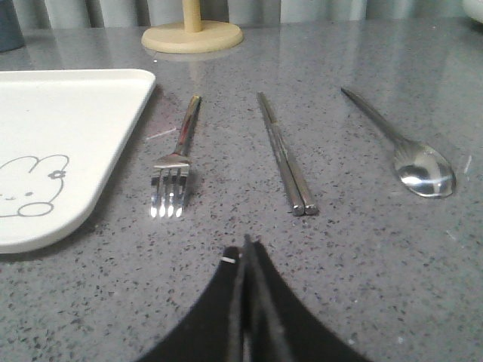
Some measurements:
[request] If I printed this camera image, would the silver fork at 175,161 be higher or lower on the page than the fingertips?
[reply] The silver fork at 175,161 is higher in the camera image.
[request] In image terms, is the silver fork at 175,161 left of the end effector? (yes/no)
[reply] yes
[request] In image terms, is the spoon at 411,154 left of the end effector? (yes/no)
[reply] no
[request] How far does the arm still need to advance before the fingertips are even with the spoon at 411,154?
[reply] The remaining forward travel before the fingers are even with the spoon at 411,154 is 14.8 cm.
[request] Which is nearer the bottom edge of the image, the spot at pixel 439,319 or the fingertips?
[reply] The spot at pixel 439,319 is closer to the bottom edge than the fingertips.
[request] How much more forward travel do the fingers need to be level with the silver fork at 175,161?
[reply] In the pointing direction, the distance still to close between the jaws and the silver fork at 175,161 is 13.7 cm.
